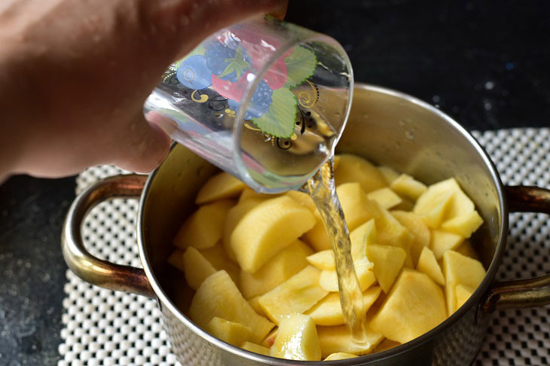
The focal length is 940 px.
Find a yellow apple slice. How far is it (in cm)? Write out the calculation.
Location: (226, 306)
Opposite edges: (197, 290), (270, 330)
Apparent size = sqrt((270 - 197)**2 + (330 - 290)**2) = 83 px
True size ~ 4.6 cm
Depth = focal length * true size / apparent size = 940 * 4.6 / 83 = 52.1 cm
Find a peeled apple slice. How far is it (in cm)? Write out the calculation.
Location: (269, 230)
Opposite edges: (235, 255), (302, 205)
Apparent size = sqrt((302 - 235)**2 + (255 - 205)**2) = 84 px
True size ~ 4.9 cm
Depth = focal length * true size / apparent size = 940 * 4.9 / 84 = 54.8 cm
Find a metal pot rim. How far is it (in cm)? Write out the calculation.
Location: (369, 357)
Opposite edges: (164, 306), (508, 212)
Apparent size = sqrt((508 - 164)**2 + (306 - 212)**2) = 357 px
True size ~ 18.0 cm
Depth = focal length * true size / apparent size = 940 * 18.0 / 357 = 47.4 cm
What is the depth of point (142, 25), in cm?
40.5
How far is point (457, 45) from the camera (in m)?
0.76
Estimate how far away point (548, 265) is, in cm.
57.9
